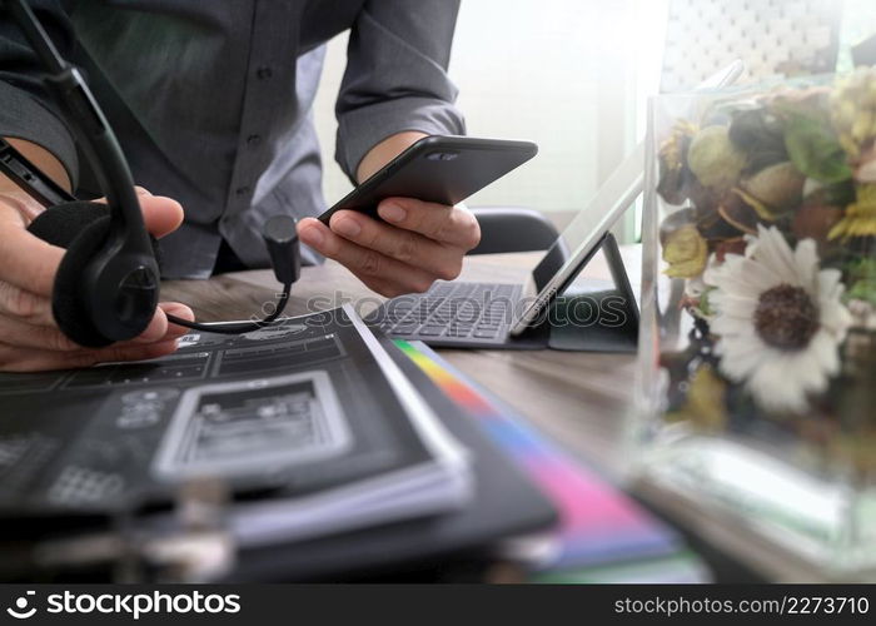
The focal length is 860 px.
The distance from the camera to the tablet screen seen at x=585, y=234 is 60.7 cm.
The black smartphone sits 61.8 cm from the camera.
